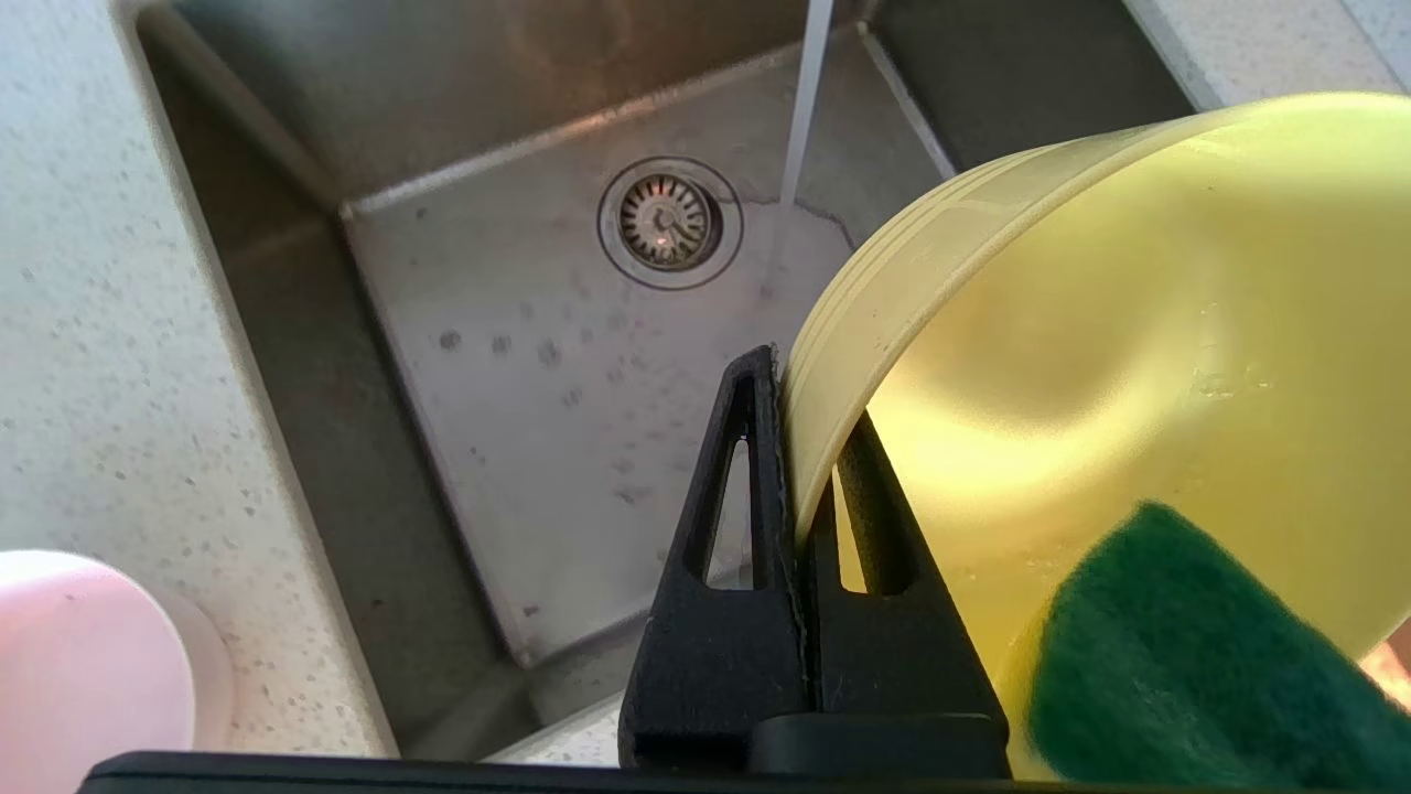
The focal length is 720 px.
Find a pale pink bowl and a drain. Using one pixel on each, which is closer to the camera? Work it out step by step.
Pale pink bowl: pixel (115, 663), depth ≈ 27.1 cm
Drain: pixel (668, 211), depth ≈ 58.0 cm
Compare the depths: 27.1 < 58.0
Closer to the camera: pale pink bowl
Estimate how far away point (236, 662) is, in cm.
28.1
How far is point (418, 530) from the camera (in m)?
0.438
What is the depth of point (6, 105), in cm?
33.0
